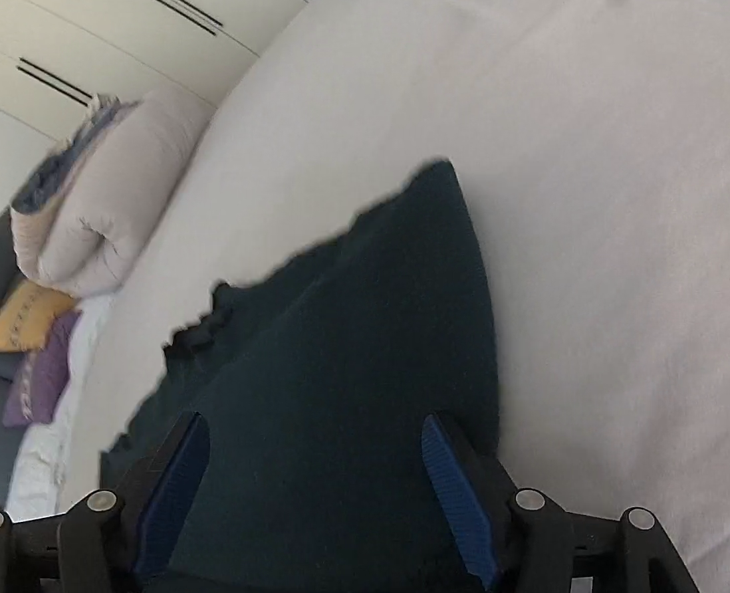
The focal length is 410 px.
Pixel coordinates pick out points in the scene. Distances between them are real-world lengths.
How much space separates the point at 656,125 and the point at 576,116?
0.04 metres

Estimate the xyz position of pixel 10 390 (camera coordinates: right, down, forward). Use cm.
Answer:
(-155.5, 38.7, 131.0)

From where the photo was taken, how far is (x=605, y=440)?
3.59 inches

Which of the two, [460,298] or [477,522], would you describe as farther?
[460,298]

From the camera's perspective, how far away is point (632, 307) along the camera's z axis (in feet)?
0.33

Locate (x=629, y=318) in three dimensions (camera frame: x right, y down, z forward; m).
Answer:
(0.075, 0.005, 0.101)

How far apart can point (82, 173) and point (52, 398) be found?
30.37 inches

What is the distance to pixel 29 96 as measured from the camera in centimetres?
201.5

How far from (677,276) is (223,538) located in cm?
21.9

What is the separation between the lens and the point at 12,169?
6.574ft

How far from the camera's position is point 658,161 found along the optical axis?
0.362 ft

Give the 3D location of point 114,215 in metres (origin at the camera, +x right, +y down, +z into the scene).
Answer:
(-0.684, -0.239, 0.987)

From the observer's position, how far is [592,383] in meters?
0.10

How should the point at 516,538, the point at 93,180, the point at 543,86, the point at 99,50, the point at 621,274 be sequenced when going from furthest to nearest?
the point at 99,50 → the point at 93,180 → the point at 543,86 → the point at 621,274 → the point at 516,538

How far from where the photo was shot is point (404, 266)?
0.17 m

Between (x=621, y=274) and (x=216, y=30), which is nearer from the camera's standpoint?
(x=621, y=274)

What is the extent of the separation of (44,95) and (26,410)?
2.34 meters

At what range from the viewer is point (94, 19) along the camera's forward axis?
176.2cm

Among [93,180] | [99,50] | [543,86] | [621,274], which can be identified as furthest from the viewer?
[99,50]

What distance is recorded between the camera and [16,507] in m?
0.88

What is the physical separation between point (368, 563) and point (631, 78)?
0.708 ft

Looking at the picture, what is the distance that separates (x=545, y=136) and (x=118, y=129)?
1360mm

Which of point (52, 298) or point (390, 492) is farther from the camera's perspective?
point (52, 298)
